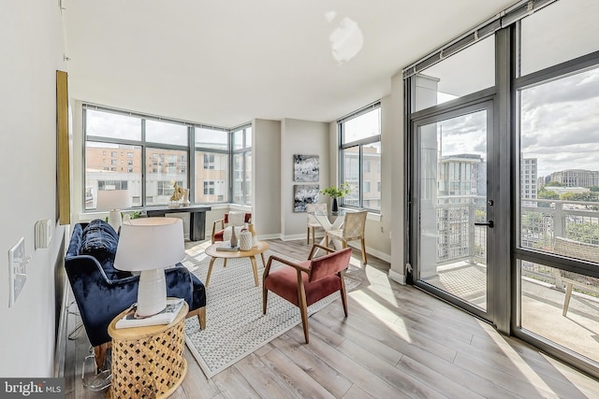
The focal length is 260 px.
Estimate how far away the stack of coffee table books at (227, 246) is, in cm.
339.5
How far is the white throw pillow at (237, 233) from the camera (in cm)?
412.1
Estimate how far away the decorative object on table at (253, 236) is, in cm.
384.8
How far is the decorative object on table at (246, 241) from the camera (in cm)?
332.4
